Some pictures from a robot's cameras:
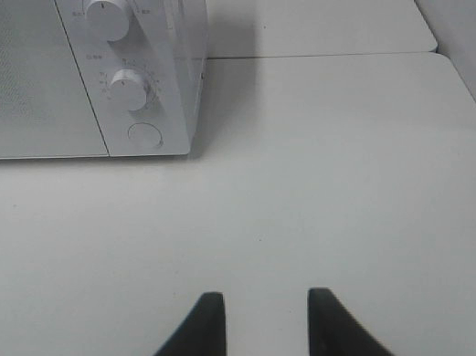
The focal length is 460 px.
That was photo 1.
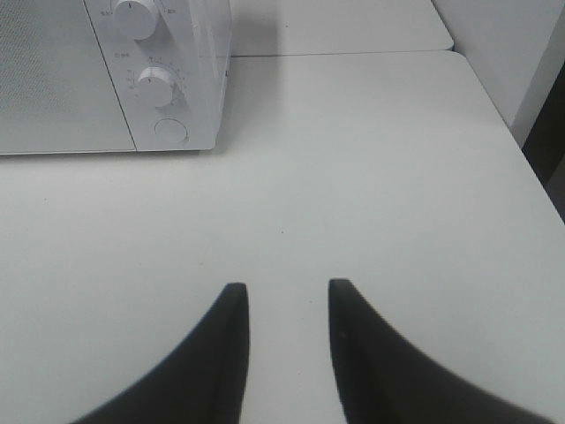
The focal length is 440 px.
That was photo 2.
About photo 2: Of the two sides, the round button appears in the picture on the left.
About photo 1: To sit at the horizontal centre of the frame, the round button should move right.
